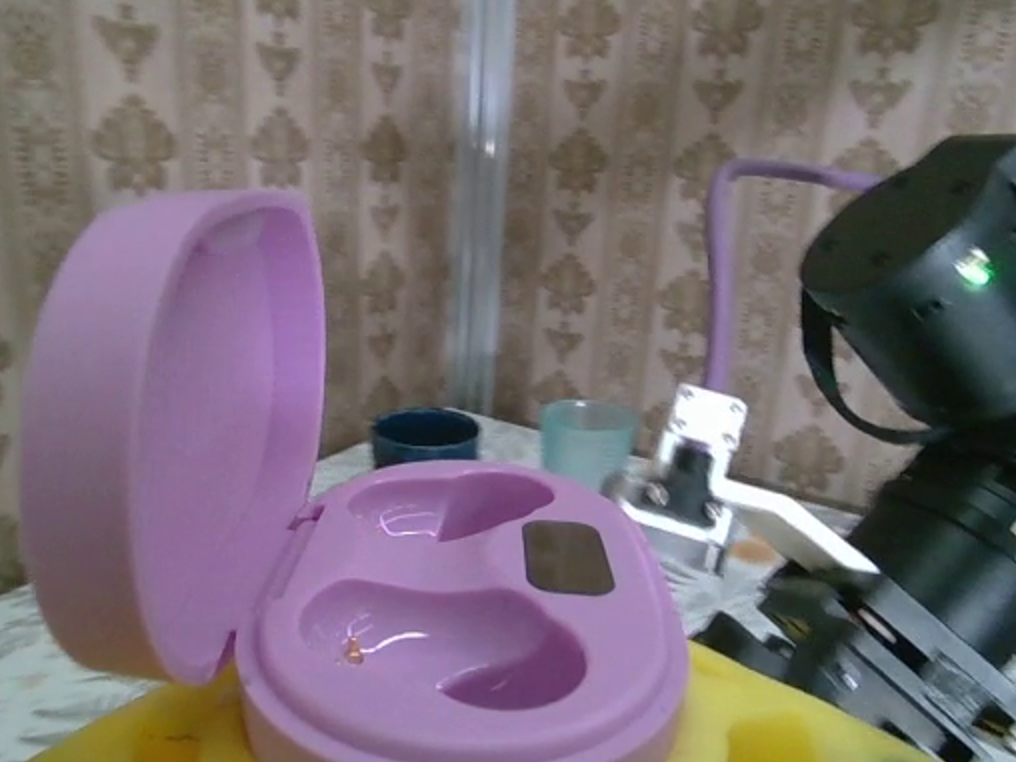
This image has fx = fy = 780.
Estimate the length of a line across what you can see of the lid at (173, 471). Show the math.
True span ≈ 3.7 cm
Endpoints: (173, 195), (173, 679)
Span in pixels = 679 − 195 = 484 px
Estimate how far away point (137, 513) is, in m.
0.049
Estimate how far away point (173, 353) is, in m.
0.070
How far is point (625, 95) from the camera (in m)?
0.798
